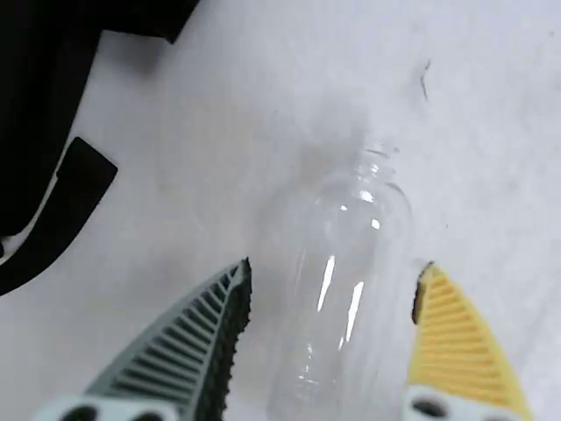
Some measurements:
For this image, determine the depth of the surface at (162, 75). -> About 182 mm
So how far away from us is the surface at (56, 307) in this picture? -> About 204 mm
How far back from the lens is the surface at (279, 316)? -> About 175 mm
